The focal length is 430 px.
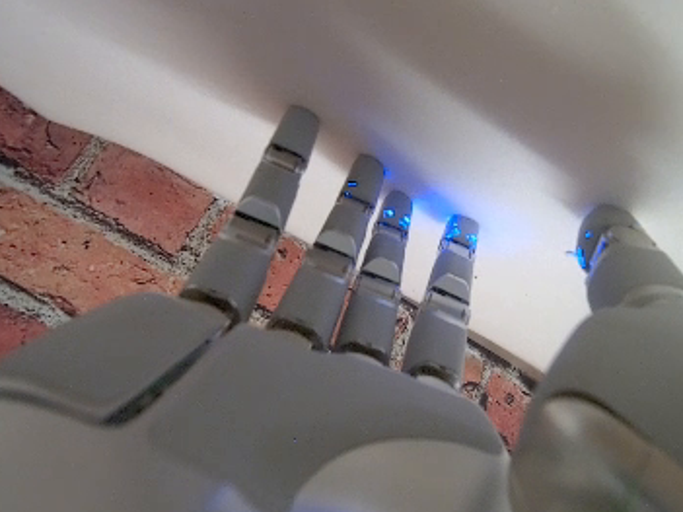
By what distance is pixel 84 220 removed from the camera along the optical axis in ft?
1.164

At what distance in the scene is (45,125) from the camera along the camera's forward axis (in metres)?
0.361

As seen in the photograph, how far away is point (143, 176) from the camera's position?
1.197ft

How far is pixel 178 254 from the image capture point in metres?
0.362

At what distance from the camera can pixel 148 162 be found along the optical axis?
0.367 metres

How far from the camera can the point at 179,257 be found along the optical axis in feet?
1.187

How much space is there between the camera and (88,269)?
350 millimetres

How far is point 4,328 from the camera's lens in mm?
334
